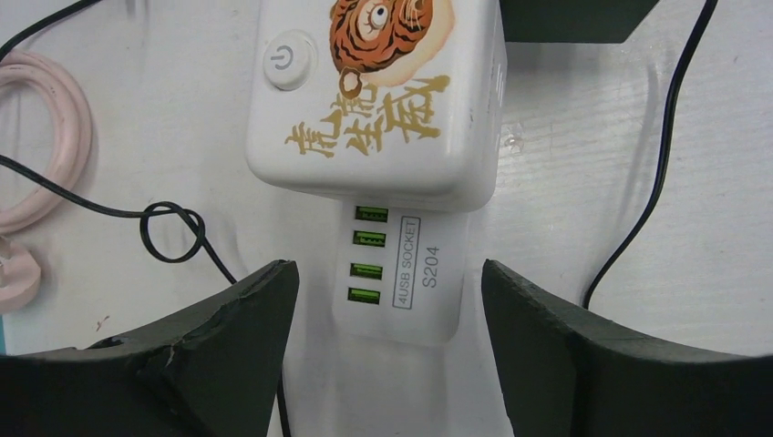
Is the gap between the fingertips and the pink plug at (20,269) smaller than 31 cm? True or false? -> True
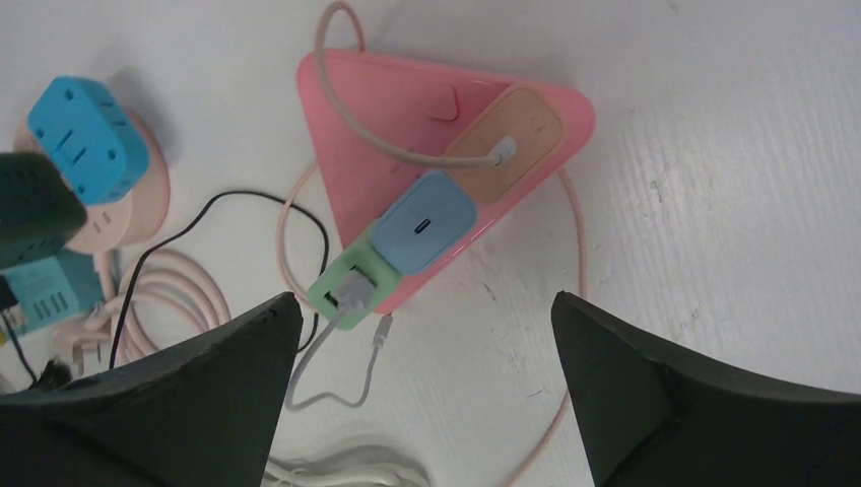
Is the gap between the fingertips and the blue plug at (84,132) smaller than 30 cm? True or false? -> True
